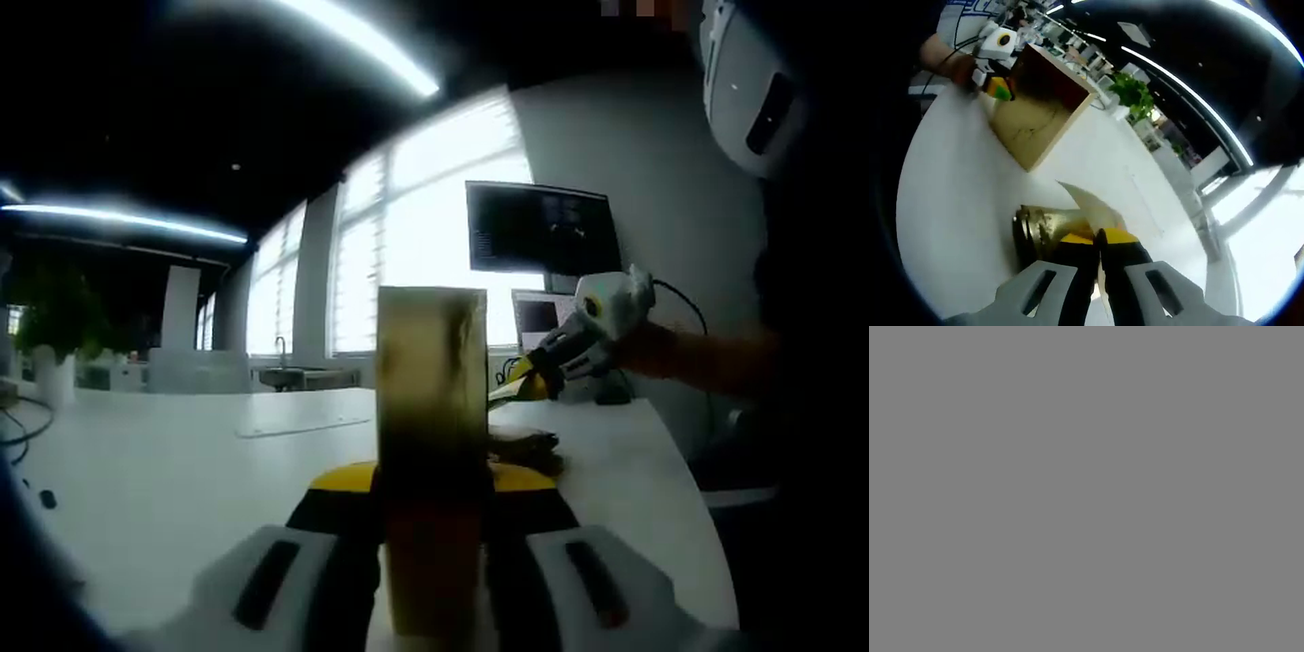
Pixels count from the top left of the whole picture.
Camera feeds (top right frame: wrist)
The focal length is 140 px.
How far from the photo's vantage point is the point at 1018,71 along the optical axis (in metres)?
0.142

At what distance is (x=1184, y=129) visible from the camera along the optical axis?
4804 millimetres

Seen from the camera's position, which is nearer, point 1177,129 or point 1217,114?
point 1217,114

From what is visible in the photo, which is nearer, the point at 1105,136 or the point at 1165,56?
the point at 1105,136

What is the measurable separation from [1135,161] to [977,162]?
23.60 inches

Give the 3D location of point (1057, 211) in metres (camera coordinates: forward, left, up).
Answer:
(0.159, 0.047, -0.058)

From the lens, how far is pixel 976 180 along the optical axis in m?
0.131

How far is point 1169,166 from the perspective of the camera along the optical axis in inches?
42.08

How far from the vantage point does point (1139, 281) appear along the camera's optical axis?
0.148ft

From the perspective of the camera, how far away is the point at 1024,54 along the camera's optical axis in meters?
0.129

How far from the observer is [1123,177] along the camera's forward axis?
44.4cm

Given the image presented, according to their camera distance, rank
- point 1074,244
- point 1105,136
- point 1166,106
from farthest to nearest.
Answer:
point 1166,106
point 1105,136
point 1074,244

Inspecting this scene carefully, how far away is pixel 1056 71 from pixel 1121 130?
78.1 cm

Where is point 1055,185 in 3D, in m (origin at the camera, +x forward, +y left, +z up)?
(0.232, 0.069, -0.038)

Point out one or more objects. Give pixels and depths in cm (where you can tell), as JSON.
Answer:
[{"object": "bench", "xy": [951, 203]}, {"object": "potted plant", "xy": [1135, 91], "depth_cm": 77.0}, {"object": "single mask", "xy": [1093, 207]}]

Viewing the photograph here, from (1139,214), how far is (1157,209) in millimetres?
175

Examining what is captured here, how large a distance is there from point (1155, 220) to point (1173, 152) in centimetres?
84.9

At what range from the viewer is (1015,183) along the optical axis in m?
0.177
